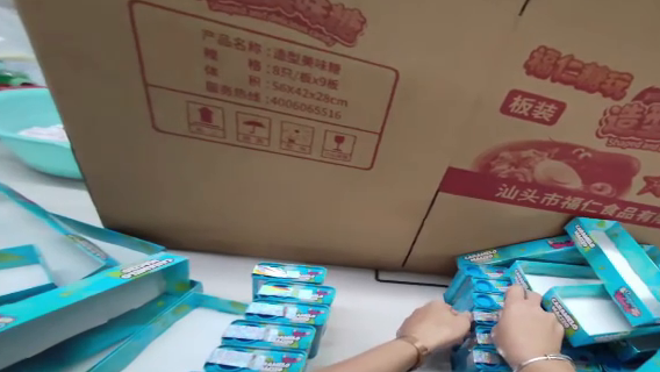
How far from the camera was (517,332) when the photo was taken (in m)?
0.33

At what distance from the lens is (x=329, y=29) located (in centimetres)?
39.0

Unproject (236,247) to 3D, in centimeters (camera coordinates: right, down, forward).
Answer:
(-13.1, 12.4, 60.2)

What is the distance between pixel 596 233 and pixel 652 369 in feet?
0.93

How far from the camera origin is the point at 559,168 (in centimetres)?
43.1

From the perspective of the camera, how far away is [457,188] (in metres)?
0.48

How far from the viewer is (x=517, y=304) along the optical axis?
0.36m

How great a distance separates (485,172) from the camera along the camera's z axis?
0.45 m

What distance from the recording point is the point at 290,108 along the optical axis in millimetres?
449

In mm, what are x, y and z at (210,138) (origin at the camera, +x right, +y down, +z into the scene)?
(-125, -67, 494)

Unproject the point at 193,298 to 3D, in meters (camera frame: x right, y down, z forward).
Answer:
(-0.163, 0.190, 0.513)

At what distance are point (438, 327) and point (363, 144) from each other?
11.54 inches

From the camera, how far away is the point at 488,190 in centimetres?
47.4

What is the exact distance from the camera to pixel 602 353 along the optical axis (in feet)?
1.16
